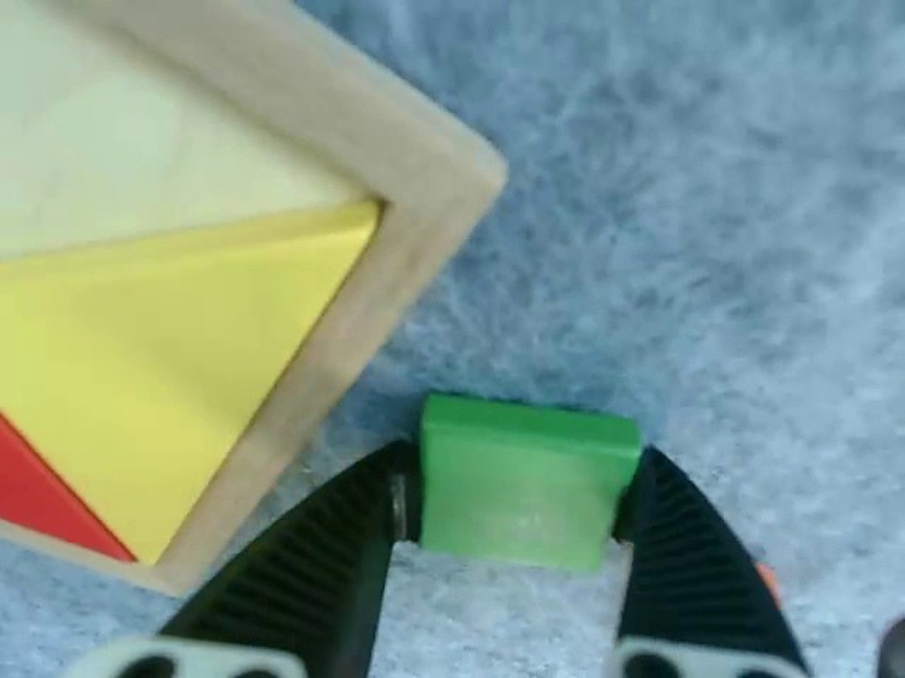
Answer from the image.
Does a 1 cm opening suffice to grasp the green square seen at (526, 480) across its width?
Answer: no
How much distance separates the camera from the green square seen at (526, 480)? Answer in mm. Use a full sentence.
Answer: The green square seen at (526, 480) sits 104 mm from the camera.
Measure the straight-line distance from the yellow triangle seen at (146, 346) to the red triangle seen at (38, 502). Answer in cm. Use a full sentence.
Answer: distance from the yellow triangle seen at (146, 346) to the red triangle seen at (38, 502) is roughly 5.3 cm
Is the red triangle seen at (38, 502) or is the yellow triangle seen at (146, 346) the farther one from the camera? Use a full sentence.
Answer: For the red triangle seen at (38, 502) versus the yellow triangle seen at (146, 346), the deeper object is the red triangle.
